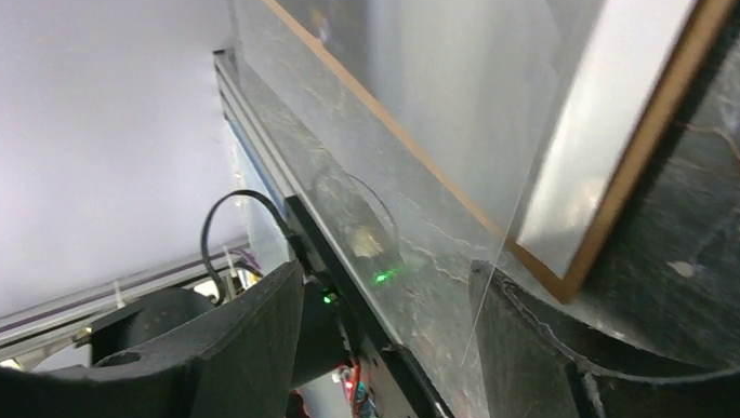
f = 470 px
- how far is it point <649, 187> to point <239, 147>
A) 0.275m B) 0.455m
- B
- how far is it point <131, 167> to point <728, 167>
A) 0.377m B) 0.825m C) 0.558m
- C
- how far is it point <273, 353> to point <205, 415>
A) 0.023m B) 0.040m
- B
